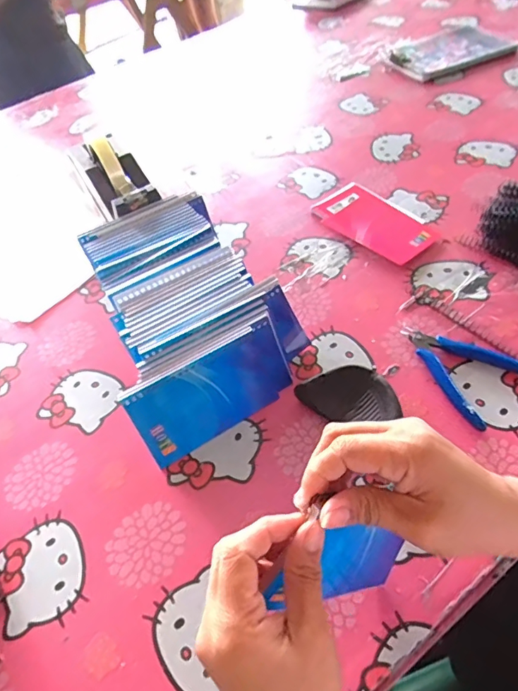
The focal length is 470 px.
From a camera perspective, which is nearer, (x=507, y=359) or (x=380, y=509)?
(x=380, y=509)

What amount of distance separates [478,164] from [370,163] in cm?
15.3

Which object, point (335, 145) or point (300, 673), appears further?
point (335, 145)

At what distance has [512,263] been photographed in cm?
52.7

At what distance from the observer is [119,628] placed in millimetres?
365

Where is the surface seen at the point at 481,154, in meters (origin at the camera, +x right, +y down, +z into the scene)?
(0.326, -0.279, 0.676)

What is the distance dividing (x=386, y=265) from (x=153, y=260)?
270 mm

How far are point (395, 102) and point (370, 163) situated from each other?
0.193 metres

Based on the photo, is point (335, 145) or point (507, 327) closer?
point (507, 327)

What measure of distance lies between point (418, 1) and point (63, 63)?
1160 mm

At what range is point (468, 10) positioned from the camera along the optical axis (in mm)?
1087

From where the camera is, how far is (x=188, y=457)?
1.455 ft

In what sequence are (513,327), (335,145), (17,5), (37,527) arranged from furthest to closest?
1. (17,5)
2. (335,145)
3. (513,327)
4. (37,527)

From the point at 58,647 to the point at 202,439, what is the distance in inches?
7.45

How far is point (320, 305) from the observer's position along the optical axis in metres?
0.535

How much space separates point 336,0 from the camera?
1.112m

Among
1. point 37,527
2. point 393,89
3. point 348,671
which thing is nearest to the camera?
point 348,671

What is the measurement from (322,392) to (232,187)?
39.5 centimetres

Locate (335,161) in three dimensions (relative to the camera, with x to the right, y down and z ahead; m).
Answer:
(0.117, -0.281, 0.708)

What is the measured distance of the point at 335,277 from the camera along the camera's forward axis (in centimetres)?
56.0

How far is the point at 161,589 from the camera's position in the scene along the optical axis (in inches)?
14.88

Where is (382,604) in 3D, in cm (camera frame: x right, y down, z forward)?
(9.1, 18.9, 35.0)

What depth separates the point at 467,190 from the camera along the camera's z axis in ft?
2.038
